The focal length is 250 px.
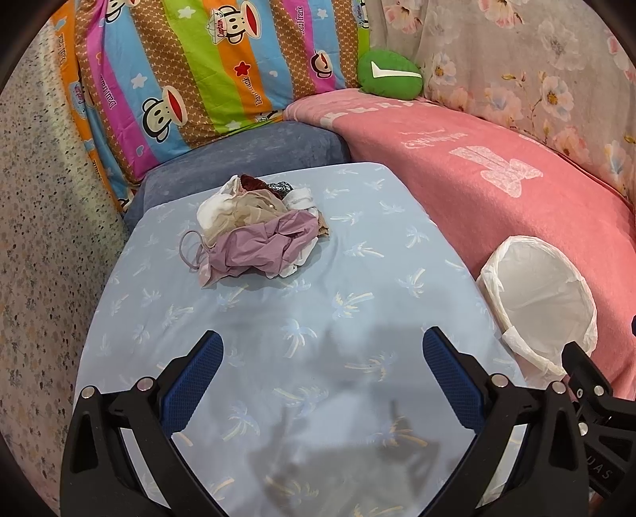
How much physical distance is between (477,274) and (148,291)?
671 mm

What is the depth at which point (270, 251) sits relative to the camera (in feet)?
0.98

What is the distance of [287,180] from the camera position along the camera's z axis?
54.1cm

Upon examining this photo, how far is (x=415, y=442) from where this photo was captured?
181 millimetres

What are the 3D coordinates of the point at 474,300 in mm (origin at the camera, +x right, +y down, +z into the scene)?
(206, 56, 286)

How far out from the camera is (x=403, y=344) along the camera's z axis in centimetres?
25.9

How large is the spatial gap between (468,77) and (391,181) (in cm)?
86.2

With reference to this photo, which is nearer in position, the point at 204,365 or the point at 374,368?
the point at 204,365

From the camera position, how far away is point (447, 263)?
1.105 ft

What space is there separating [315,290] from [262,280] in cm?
8.0

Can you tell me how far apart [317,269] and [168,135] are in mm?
879

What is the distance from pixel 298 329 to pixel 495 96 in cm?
118.0

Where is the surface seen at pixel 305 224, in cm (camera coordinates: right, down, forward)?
(-2.5, -4.9, 33.3)

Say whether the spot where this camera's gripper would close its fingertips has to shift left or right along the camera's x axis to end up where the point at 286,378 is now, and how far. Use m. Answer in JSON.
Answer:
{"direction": "left", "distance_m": 0.040}

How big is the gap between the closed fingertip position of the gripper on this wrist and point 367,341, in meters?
0.16

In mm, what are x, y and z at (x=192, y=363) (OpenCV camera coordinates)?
(-51, 40, 79)

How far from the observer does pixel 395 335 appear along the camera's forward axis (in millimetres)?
269

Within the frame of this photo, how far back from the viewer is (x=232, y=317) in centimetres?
30.5

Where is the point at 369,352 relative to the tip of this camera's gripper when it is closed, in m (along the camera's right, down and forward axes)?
(0.052, 0.069, 0.127)

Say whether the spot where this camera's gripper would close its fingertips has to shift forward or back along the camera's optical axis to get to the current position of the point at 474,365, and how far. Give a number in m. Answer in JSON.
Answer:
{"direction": "back", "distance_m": 0.056}

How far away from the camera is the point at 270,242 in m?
0.30

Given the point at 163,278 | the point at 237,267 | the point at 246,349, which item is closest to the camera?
the point at 246,349

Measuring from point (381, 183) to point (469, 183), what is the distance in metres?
0.20

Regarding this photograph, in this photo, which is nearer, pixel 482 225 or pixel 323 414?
pixel 323 414

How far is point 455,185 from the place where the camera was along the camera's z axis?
463 mm

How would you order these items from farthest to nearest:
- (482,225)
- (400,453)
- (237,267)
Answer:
(482,225) > (237,267) > (400,453)

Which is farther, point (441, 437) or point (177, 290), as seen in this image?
point (177, 290)
